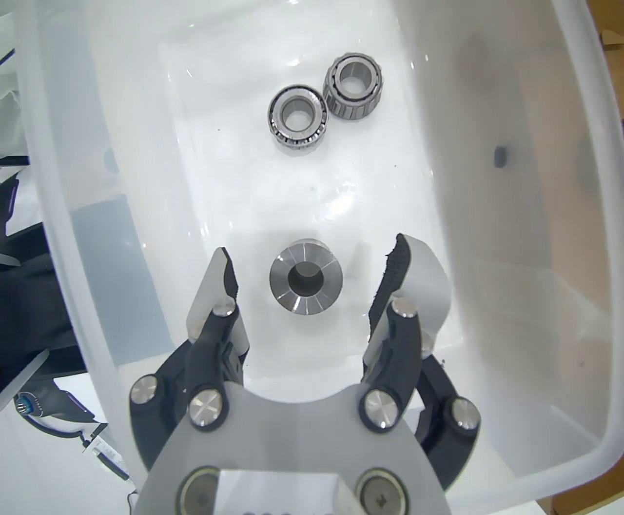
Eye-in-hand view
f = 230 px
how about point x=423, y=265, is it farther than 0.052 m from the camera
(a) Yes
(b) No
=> a
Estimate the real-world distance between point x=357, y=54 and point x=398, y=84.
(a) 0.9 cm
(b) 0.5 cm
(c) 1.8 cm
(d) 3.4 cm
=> d
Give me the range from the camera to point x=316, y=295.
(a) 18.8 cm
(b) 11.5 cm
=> b
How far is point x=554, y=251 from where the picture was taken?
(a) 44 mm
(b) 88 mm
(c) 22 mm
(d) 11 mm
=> b
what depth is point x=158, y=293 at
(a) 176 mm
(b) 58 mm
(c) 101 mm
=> a
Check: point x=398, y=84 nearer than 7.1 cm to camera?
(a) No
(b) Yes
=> a
